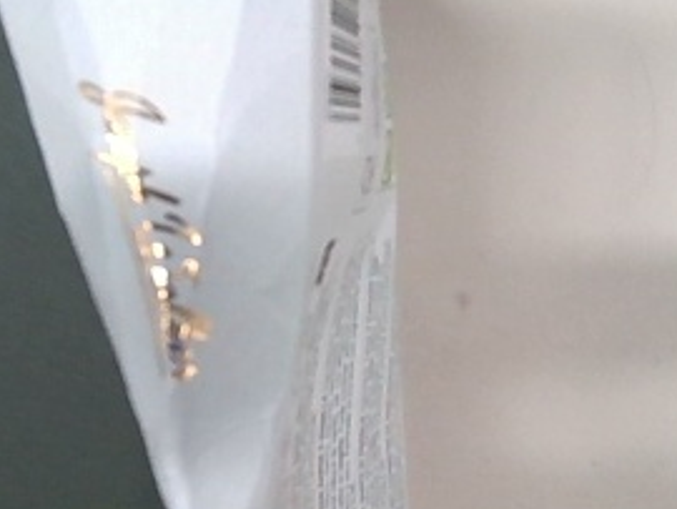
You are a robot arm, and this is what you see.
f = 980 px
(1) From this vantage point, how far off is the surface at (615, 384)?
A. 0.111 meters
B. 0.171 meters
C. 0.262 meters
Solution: C.
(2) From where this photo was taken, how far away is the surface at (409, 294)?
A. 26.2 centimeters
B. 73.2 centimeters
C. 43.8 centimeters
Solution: A.
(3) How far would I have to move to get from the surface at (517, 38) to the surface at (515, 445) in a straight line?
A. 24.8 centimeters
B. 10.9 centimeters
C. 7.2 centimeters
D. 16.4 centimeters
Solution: B.
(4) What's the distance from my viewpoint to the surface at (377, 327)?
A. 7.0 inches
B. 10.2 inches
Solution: A.
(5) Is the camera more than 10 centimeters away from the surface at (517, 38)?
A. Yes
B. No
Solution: A.
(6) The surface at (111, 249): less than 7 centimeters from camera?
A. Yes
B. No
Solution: B.
